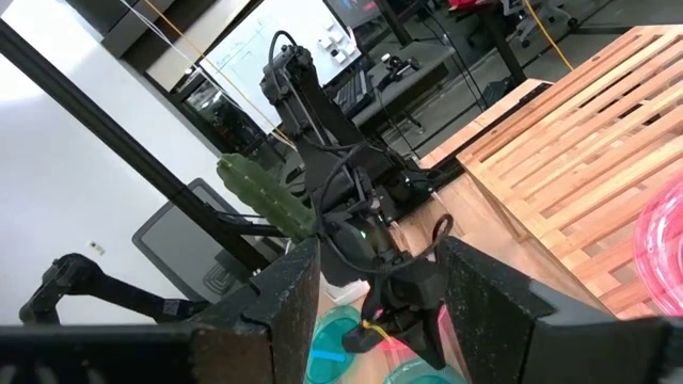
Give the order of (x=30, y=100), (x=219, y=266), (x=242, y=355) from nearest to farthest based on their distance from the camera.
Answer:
(x=242, y=355) < (x=219, y=266) < (x=30, y=100)

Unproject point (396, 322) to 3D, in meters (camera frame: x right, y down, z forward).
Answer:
(0.055, 0.148, 0.393)

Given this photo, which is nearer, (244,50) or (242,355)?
(242,355)

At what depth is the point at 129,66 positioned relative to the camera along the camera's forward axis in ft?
10.92

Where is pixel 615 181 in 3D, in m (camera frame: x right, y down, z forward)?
(0.210, -0.008, 0.270)

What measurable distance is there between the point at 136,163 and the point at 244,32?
2.92 meters

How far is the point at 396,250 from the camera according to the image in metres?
0.42

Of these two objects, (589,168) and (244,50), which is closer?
(589,168)

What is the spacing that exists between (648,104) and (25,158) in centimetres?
338.6

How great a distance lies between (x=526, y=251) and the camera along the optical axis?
0.49 metres

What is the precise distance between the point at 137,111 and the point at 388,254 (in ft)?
11.77

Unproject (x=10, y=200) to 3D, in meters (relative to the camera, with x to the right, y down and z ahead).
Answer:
(-2.437, 0.054, 2.464)

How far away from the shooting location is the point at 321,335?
0.64 meters

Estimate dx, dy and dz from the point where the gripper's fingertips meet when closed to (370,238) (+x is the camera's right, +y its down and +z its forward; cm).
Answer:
(1.4, 3.2, 26.9)

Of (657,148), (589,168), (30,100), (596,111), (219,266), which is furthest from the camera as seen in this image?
(30,100)

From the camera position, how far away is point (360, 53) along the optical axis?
10.489 ft

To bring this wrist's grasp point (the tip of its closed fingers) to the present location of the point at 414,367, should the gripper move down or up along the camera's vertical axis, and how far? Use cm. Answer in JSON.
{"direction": "down", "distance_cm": 20.6}

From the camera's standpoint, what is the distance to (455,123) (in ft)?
9.81

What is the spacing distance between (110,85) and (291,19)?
177.2 centimetres

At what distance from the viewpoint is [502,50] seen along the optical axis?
2.54 meters

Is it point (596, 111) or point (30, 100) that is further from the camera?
point (30, 100)

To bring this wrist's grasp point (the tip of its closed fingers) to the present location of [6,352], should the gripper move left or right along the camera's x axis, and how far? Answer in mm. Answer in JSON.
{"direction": "left", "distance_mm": 45}

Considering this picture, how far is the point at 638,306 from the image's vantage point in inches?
7.81

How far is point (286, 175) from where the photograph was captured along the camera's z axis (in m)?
1.47

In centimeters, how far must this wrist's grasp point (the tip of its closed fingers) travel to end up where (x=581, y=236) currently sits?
22.0

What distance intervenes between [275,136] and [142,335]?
142.70 inches

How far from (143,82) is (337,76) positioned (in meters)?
1.91
